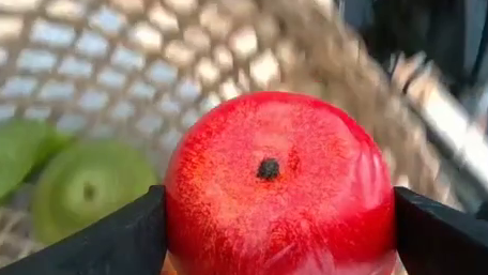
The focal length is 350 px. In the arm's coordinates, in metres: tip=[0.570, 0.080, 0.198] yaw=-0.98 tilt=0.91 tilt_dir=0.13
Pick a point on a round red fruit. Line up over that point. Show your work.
Round red fruit: at (279, 208)
Going straight down, the gripper lands at: (285, 199)
Offset right in the image ≈ -0.014 m
Offset up in the image ≈ -0.008 m
Image right, in the arm's axes = (cos(yaw), sin(yaw)) = (cos(-0.98), sin(-0.98)) = (0.557, -0.830)
Image up, in the arm's axes = (-sin(yaw), cos(yaw)) = (0.830, 0.557)
Move = offset right × image right + offset up × image up = -0.014 × (0.557, -0.830) + (-0.008) × (0.830, 0.557) = (-0.014, 0.007) m
Goal = tip + move = (0.570, 0.080) + (-0.014, 0.007) = (0.556, 0.087) m
Length of the move = √((-0.014)² + 0.007²) = 0.016 m
Lined up to begin with (within 0.02 m)? 0.016 < 0.02, so yes
